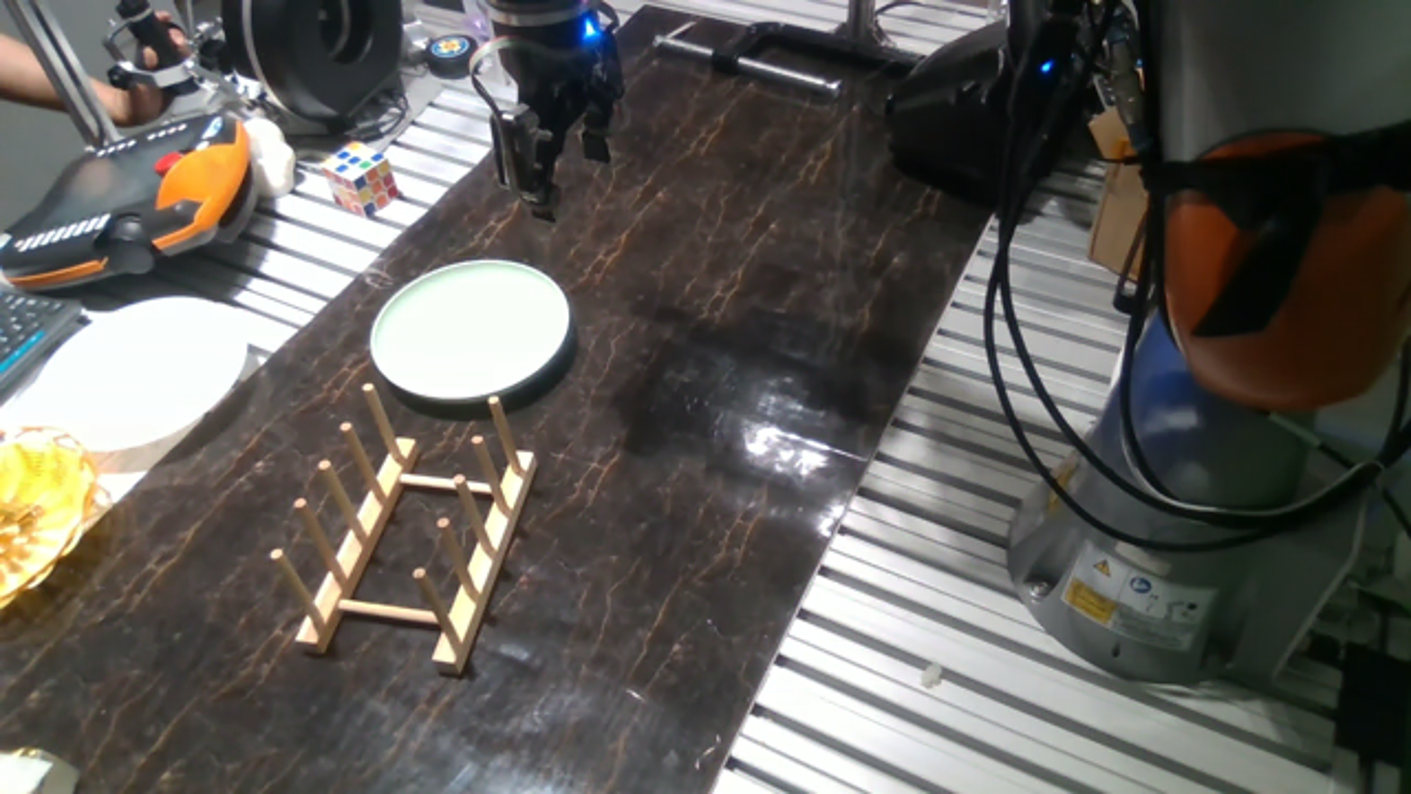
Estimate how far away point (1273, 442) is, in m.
0.51
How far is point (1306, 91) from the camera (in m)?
0.44
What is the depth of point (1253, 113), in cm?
45.6
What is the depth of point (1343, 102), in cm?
43.6
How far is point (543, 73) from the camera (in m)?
0.71
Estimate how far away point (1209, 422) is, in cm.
53.3
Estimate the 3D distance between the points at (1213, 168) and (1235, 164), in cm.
1.0
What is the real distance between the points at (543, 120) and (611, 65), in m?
0.09
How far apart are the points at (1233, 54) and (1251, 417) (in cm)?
17.7
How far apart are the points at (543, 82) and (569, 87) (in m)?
0.04
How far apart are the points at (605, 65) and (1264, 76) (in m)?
0.50
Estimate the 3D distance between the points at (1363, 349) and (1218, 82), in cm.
14.0
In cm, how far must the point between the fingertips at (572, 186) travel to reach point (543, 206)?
5.3
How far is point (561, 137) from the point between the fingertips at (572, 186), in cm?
7.5
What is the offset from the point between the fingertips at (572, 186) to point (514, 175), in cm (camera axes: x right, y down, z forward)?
-3.2, 0.8, -8.0
